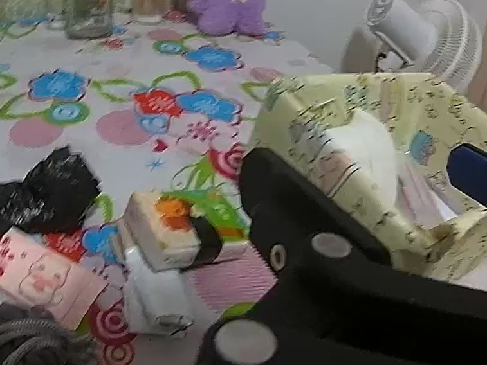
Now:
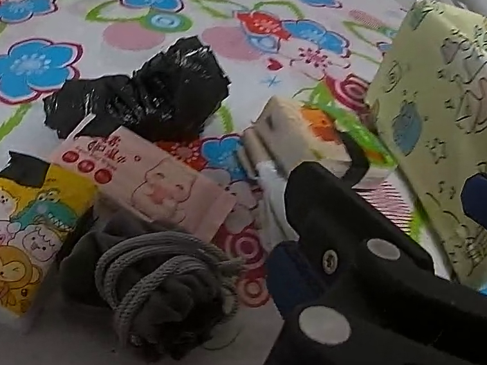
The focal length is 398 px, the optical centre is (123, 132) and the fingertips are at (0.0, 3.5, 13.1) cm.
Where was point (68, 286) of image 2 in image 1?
out of view
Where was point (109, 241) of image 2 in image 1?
out of view
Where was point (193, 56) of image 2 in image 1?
[63, 165]
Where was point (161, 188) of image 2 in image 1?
[42, 278]
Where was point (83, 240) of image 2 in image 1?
out of view
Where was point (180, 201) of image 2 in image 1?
[57, 287]
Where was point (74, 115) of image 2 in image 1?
out of view
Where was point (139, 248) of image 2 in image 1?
[8, 332]
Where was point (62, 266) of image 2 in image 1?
out of view
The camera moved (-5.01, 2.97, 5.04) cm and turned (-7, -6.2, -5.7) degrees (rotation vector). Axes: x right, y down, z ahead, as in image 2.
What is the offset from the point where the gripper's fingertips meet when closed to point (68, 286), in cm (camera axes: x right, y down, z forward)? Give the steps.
In image 1: out of view, so can't triangulate
Estimated depth ≈ 13.8 cm
Right of the camera ≈ -2.0 cm
Down from the camera ≈ 5.7 cm
Offset = (right, down, depth) - fingertips = (-2.0, 5.7, 13.8) - (0.0, 3.5, 13.1) = (-2.0, 2.2, 0.7) cm
Between the fingers? no
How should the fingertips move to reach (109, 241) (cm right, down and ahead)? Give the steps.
In image 1: out of view, so can't triangulate
Estimated depth ≈ 14.4 cm
Right of the camera ≈ -0.5 cm
Down from the camera ≈ 4.1 cm
Offset = (right, down, depth) - fingertips = (-0.5, 4.1, 14.4) - (0.0, 3.5, 13.1) = (-0.5, 0.6, 1.3) cm
Between the fingers? maybe
